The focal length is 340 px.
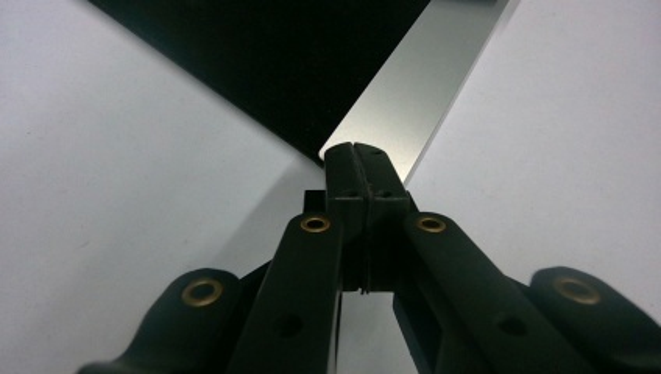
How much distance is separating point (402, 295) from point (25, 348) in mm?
90

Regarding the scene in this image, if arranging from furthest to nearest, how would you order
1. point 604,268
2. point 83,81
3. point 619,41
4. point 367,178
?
1. point 619,41
2. point 604,268
3. point 83,81
4. point 367,178

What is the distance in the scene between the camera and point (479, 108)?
0.139m

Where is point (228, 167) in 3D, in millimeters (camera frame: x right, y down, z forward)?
(-32, -6, 105)

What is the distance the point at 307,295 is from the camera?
0.166ft

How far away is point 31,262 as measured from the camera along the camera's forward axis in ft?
0.280

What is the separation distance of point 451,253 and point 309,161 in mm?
63

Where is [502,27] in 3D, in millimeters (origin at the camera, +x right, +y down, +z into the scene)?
(81, -75, 158)

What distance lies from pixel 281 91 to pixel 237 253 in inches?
2.18

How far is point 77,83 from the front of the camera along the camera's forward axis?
4.00 inches

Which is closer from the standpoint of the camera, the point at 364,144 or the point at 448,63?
the point at 364,144

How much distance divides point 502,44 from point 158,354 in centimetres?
17.4

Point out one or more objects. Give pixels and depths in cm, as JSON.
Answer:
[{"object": "plate", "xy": [312, 63], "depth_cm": 12.1}]

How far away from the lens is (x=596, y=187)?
14.2cm

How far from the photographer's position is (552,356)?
4.1cm

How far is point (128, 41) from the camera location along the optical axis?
4.31 inches

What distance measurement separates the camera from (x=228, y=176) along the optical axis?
10.5cm

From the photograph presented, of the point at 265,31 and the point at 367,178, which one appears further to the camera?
the point at 265,31
